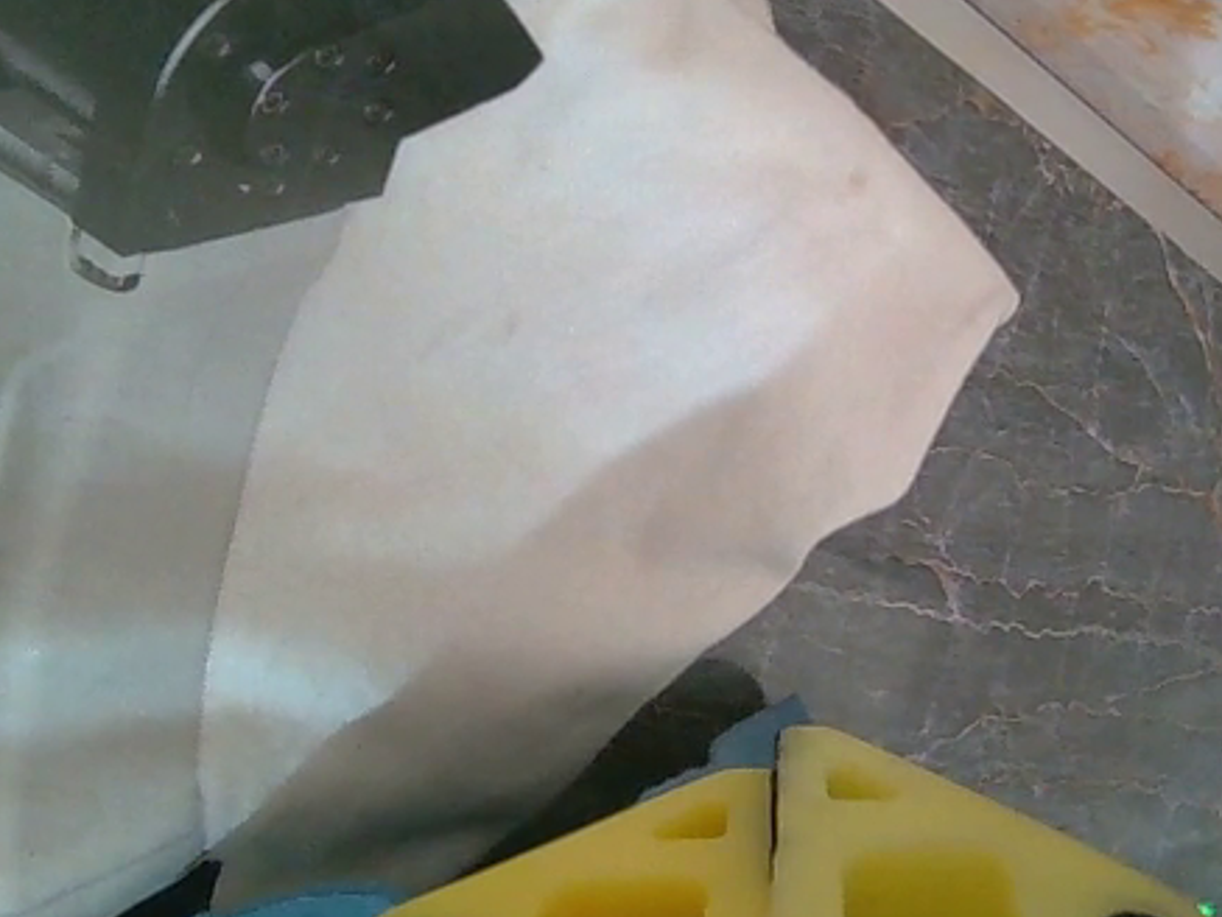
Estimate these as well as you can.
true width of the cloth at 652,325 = 7.3 cm
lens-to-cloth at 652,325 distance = 14.6 cm
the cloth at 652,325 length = 11.4 cm
